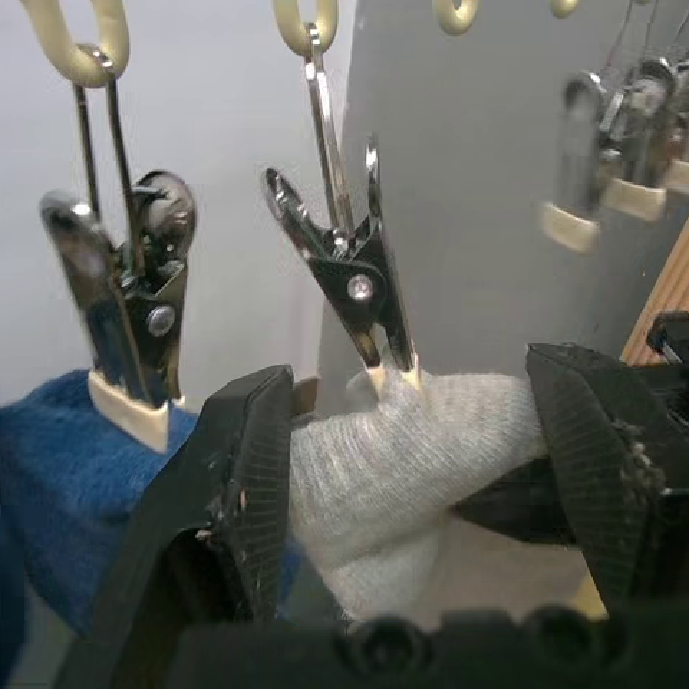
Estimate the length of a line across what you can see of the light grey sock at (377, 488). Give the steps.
Actual size ≈ 4.6 cm
Endpoints: (313, 561), (478, 375)
Apparent size = √((478 - 313)² + (561 - 375)²) = 249 px
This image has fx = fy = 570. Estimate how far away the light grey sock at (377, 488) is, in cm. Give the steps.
Distance from the camera = focal length · actual size / apparent size = 570 · 4.6 / 249 = 10.5 cm
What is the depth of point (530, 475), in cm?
12.4
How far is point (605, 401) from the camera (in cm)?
7.8
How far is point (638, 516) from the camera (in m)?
0.067
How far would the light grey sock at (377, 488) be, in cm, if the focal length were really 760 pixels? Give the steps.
Distance from the camera = focal length · actual size / apparent size = 760 · 4.6 / 249 = 14.0 cm
